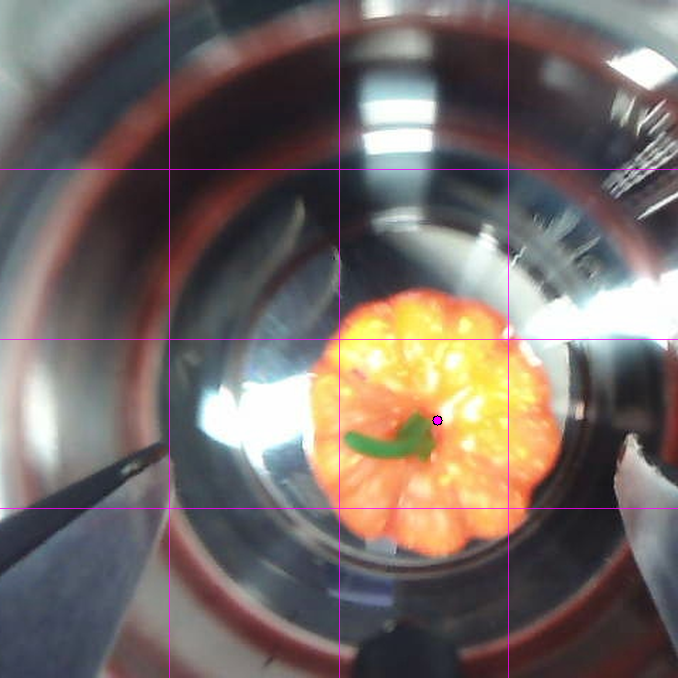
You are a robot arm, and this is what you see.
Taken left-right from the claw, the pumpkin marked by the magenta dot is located 1.1 cm to the right.
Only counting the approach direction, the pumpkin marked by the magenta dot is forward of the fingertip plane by 3.8 cm.
